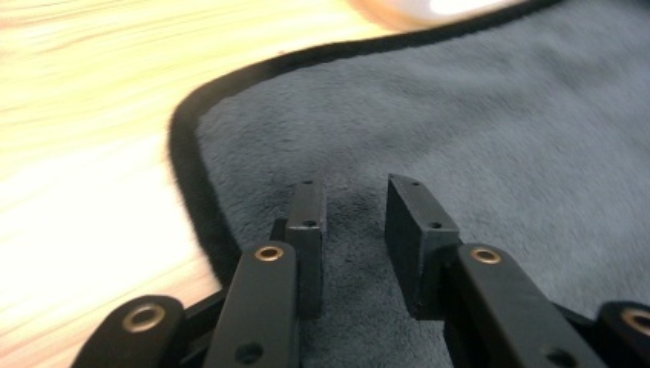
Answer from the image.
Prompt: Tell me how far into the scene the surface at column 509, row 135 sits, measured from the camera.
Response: 15.1 centimeters

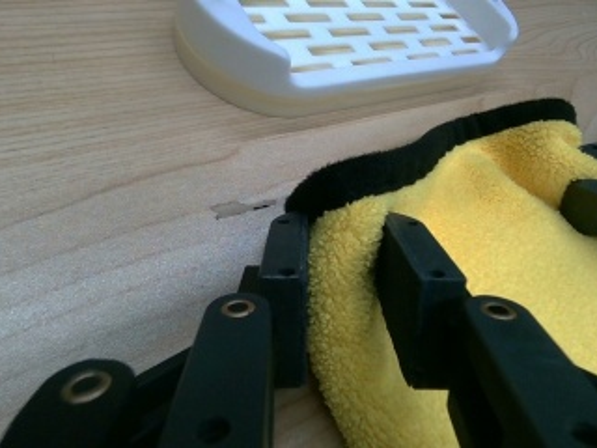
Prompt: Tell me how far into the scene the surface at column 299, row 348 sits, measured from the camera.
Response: 7.7 centimeters

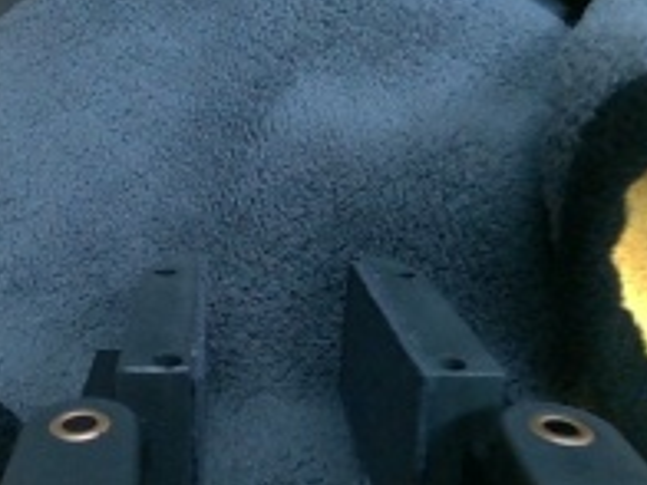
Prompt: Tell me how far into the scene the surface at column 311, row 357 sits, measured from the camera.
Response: 10.6 centimeters

